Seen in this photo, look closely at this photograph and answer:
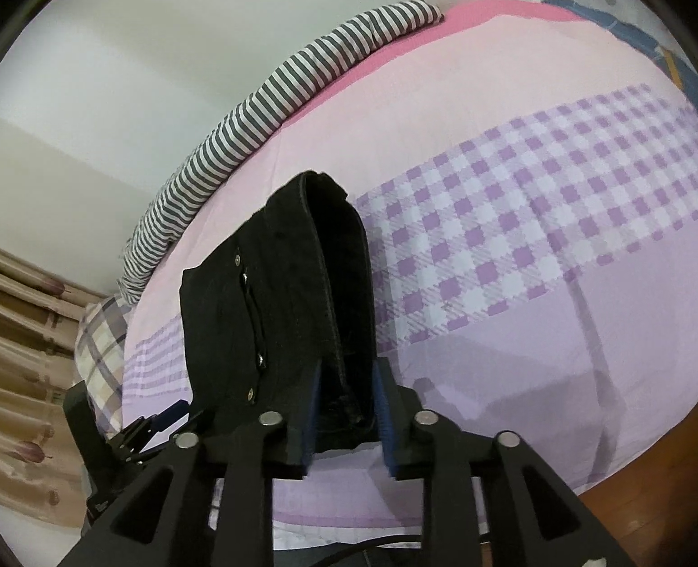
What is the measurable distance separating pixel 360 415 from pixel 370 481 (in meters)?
0.062

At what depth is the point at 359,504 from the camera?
5.73 inches

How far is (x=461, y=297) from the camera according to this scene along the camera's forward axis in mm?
161

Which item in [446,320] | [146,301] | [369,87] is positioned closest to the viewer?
[446,320]

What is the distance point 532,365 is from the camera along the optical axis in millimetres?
123

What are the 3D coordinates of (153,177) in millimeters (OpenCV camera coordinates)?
(-520, -293, 569)

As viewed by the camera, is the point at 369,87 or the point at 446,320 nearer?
the point at 446,320

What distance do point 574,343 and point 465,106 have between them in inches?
8.94

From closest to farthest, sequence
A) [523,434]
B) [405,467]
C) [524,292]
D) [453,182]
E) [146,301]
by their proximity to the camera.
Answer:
[405,467] → [523,434] → [524,292] → [453,182] → [146,301]

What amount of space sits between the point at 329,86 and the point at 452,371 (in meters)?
0.468

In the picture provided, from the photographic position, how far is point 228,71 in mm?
412

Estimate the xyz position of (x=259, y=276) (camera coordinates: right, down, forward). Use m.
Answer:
(-0.070, -0.006, 0.207)

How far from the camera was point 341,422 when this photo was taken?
5.41 inches

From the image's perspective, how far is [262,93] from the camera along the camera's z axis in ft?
1.235

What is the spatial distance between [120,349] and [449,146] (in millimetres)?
973

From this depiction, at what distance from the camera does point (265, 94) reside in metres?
0.377

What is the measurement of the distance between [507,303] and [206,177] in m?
0.521

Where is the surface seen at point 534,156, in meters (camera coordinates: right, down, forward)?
(0.138, -0.096, 0.157)

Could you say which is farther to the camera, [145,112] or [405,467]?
[145,112]

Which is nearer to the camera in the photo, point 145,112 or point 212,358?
point 212,358

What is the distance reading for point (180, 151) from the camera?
1.770 ft

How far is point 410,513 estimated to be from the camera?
0.126 meters

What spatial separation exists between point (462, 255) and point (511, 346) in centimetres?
6.6
